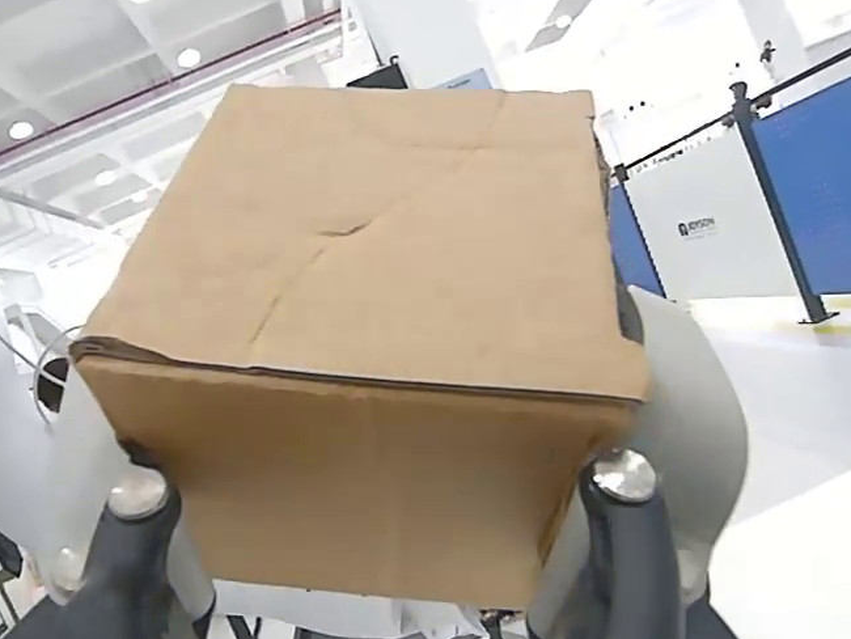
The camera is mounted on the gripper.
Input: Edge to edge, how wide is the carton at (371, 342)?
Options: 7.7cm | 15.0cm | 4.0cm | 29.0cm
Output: 7.7cm
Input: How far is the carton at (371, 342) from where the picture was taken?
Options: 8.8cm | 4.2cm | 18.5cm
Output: 8.8cm
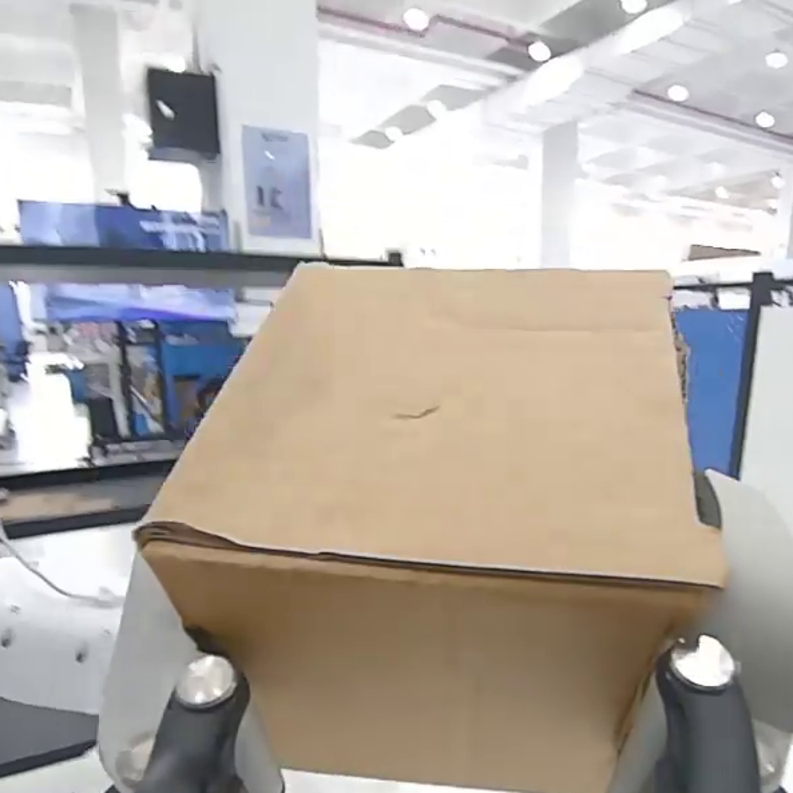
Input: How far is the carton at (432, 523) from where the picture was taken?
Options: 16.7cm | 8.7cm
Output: 8.7cm
